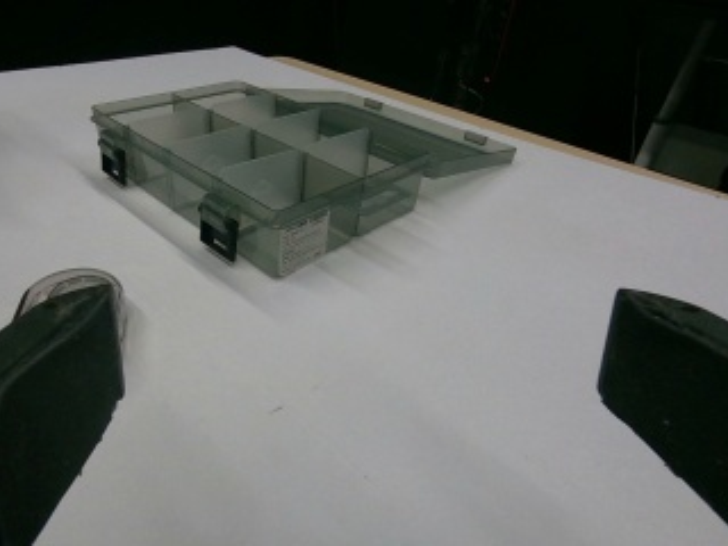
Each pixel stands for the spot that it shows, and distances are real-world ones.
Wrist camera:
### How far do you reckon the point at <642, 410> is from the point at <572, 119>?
188.5 centimeters.

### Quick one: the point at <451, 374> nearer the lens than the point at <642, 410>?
No.

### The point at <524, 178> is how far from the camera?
40.6 centimeters.

